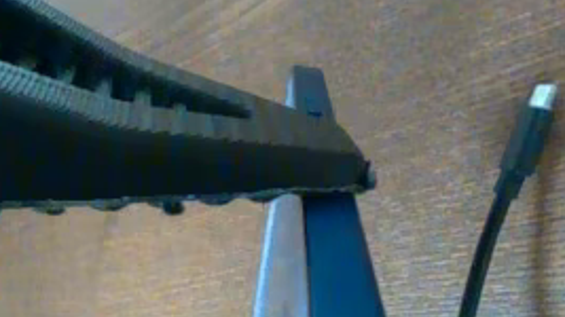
How much distance separates the camera from pixel (x=316, y=292)?
A. 7.5cm B. 11.6cm
Answer: A
Between pixel (x=458, y=174) and pixel (x=20, y=174), which is at greater depth?
A. pixel (x=458, y=174) B. pixel (x=20, y=174)
Answer: A
Pixel (x=231, y=168) — depth?
A. 4.9cm B. 8.0cm
Answer: B
